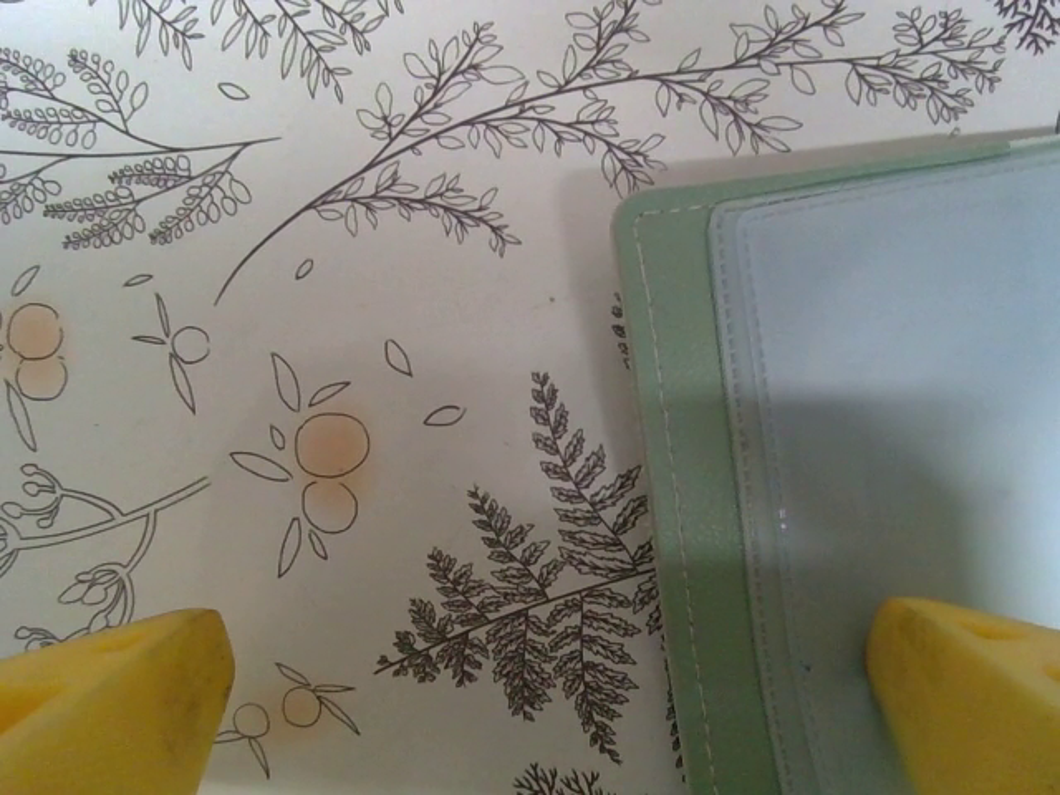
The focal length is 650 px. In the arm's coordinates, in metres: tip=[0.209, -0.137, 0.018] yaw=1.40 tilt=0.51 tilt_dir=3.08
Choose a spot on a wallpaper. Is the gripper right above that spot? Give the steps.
Wallpaper: at (318, 388)
Where the gripper would land: (551, 618)
Offset right in the image ≈ -0.038 m
Offset up in the image ≈ 0.038 m
Image right, in the arm's axes = (cos(yaw), sin(yaw)) = (cos(1.40), sin(1.40)) = (0.170, 0.985)
Image up, in the arm's axes = (-sin(yaw), cos(yaw)) = (-0.985, 0.170)
Move = offset right × image right + offset up × image up = -0.038 × (0.170, 0.985) + 0.038 × (-0.985, 0.170) = (-0.044, -0.031) m
Target = tip + move = (0.209, -0.137) + (-0.044, -0.031) = (0.165, -0.168) m
Distance to move = √((-0.044)² + (-0.031)²) = 0.054 m
Lined up (within 0.02 m)? 0.054 ≥ 0.02, so no
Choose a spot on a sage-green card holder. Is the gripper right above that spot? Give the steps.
Sage-green card holder: at (845, 332)
Where the gripper would land: (551, 618)
Offset right in the image ≈ 0.042 m
Offset up in the image ≈ 0.043 m
Image right, in the arm's axes = (cos(yaw), sin(yaw)) = (cos(1.40), sin(1.40)) = (0.170, 0.985)
Image up, in the arm's axes = (-sin(yaw), cos(yaw)) = (-0.985, 0.170)
Move = offset right × image right + offset up × image up = 0.042 × (0.170, 0.985) + 0.043 × (-0.985, 0.170) = (-0.035, 0.049) m
Target = tip + move = (0.209, -0.137) + (-0.035, 0.049) = (0.174, -0.088) m
Distance to move = √((-0.035)² + 0.049²) = 0.060 m
Lined up (within 0.02 m)? 0.060 ≥ 0.02, so no
